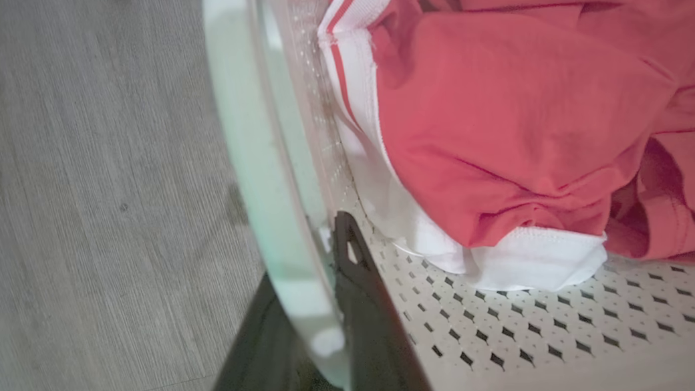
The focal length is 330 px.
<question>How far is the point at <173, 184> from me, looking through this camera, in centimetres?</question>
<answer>38 cm.</answer>
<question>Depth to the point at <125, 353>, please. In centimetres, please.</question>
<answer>40 cm.</answer>
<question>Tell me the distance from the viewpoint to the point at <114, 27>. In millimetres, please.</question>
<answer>363 mm.</answer>
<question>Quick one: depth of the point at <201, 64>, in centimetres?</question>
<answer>37 cm.</answer>
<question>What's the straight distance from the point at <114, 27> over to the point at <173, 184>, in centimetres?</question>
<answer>20 cm.</answer>
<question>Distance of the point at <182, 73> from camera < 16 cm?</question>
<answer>No.</answer>
